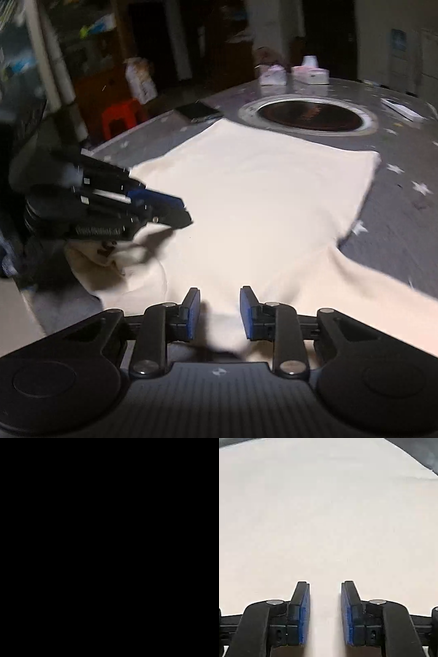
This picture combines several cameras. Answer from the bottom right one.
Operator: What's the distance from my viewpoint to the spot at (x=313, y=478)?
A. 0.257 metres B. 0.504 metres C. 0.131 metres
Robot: A
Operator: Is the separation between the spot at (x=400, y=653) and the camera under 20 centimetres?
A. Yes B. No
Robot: A
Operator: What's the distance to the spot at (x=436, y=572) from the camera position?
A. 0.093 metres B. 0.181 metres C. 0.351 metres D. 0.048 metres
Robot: B
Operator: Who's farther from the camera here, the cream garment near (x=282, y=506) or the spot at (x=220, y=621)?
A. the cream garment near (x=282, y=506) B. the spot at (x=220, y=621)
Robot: A
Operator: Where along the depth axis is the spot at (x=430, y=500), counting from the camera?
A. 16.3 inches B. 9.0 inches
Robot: B
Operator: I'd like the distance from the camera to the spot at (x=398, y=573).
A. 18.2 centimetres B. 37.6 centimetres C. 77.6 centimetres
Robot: A
